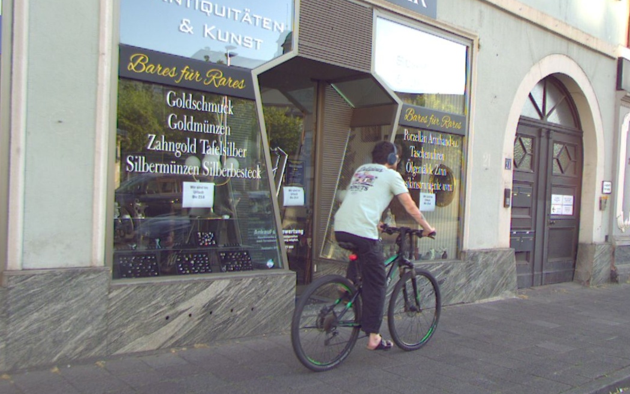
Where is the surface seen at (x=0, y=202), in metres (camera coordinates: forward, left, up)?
(4.13, 2.16, -0.04)

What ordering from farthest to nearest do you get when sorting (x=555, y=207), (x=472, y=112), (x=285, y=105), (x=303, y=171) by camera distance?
(x=285, y=105), (x=555, y=207), (x=472, y=112), (x=303, y=171)

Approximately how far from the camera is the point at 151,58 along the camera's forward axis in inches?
188

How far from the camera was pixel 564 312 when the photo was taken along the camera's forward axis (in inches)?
283

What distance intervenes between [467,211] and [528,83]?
2231 millimetres

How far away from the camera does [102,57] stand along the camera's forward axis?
4533 millimetres

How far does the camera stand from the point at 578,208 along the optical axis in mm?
10076

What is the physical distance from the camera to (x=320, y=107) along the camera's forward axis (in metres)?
7.02

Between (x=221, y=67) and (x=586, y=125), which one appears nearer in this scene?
(x=221, y=67)

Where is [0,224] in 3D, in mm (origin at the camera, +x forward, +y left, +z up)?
(4123, 2158, -185)

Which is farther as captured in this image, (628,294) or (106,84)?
(628,294)

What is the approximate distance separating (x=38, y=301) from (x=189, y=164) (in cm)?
205

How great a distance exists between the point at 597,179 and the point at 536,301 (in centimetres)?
330

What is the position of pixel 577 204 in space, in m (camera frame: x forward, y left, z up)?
(10.12, -4.51, -0.13)

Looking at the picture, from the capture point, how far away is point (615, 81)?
1028 centimetres

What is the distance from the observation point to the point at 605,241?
1007 cm

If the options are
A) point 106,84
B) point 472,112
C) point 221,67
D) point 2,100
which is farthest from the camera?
point 472,112

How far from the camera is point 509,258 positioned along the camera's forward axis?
322 inches

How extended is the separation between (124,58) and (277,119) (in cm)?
753

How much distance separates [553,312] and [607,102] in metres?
4.63

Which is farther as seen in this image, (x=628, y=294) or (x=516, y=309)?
(x=628, y=294)

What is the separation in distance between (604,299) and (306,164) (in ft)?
15.4

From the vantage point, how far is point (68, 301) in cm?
434
